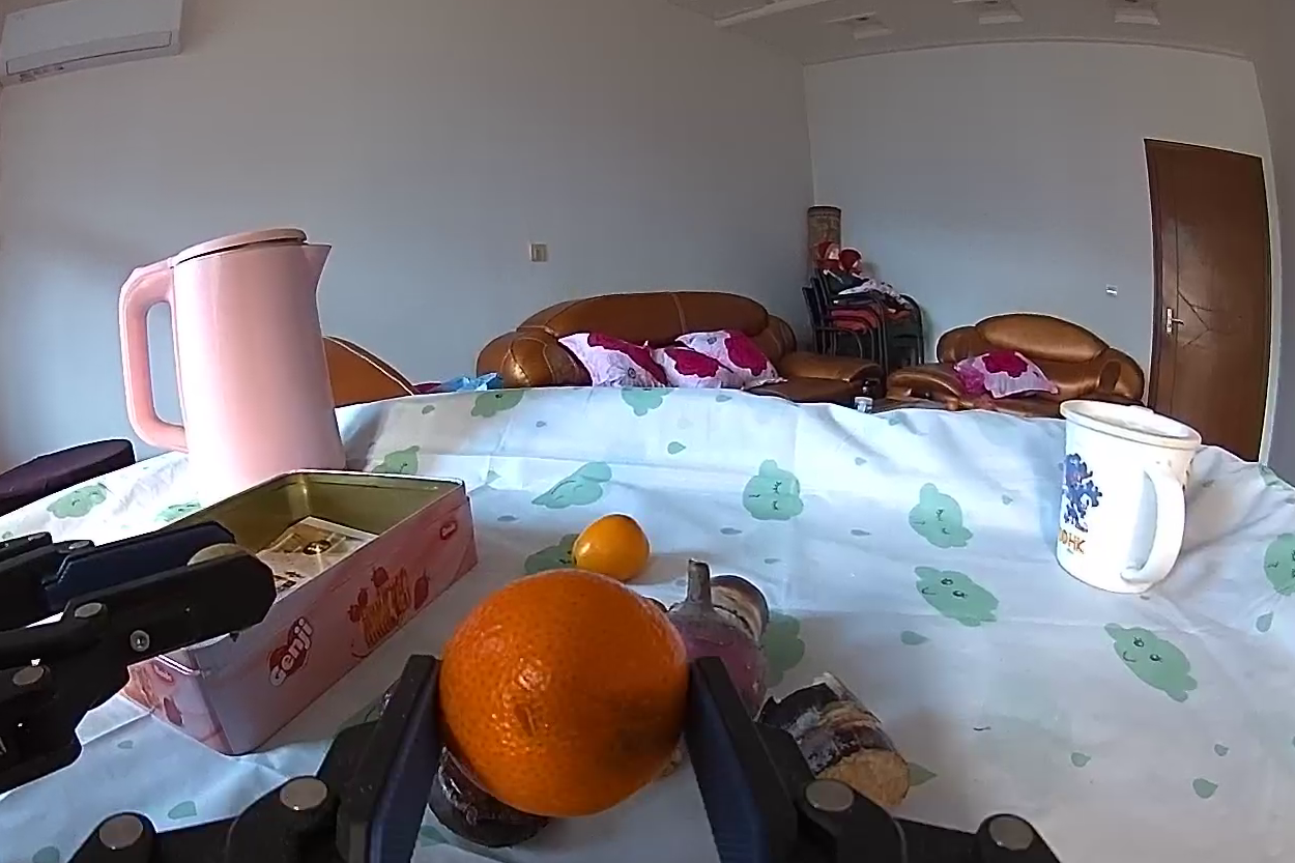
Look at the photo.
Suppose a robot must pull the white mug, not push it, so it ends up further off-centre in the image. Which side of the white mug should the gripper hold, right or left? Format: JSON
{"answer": "right"}
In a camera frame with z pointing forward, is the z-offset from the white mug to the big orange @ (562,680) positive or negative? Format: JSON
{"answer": "negative"}
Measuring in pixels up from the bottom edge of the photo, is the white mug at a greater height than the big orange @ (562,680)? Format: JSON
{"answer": "yes"}
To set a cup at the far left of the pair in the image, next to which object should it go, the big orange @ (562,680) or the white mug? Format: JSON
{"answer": "the big orange"}
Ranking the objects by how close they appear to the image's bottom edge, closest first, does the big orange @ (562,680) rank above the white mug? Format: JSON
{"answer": "yes"}
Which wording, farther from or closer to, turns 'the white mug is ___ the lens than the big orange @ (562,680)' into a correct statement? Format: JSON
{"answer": "farther from"}
